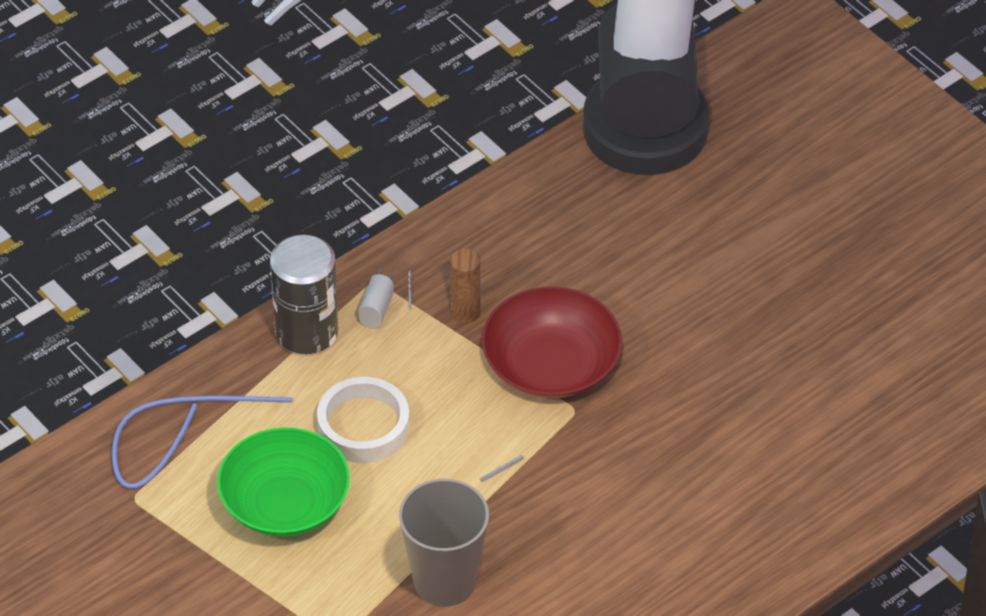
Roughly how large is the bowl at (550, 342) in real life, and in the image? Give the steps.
Actual size ≈ 14.4 cm
Endpoints: (482, 342), (622, 342)
Size in the image = 622 - 482 = 140 px
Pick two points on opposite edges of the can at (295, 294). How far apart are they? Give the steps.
Actual size ≈ 6.5 cm
Endpoints: (273, 296), (336, 292)
Size in the image = √((336 - 273)² + (296 - 292)²) = 63 px
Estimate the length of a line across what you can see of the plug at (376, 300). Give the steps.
Actual size ≈ 5.6 cm
Endpoints: (366, 325), (386, 276)
Size in the image = √((386 - 366)² + (325 - 276)²) = 53 px
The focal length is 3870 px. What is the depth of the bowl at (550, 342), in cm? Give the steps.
Depth = focal length × actual size / size in the image = 3870 × 14.4 / 140 = 398.1 cm
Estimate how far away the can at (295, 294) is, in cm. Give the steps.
Depth = focal length × actual size / size in the image = 3870 × 6.5 / 63 = 399.3 cm
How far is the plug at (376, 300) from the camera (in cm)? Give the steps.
Depth = focal length × actual size / size in the image = 3870 × 5.6 / 53 = 408.9 cm
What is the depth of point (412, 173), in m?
5.243
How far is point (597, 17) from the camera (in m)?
5.433
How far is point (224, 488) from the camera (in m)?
3.872
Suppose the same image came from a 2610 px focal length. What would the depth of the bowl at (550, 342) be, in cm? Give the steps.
Depth = focal length × actual size / size in the image = 2610 × 14.4 / 140 = 268.5 cm
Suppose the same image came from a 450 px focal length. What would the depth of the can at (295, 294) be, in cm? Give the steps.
Depth = focal length × actual size / size in the image = 450 × 6.5 / 63 = 46.4 cm
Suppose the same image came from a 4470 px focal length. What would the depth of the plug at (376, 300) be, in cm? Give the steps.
Depth = focal length × actual size / size in the image = 4470 × 5.6 / 53 = 472.3 cm
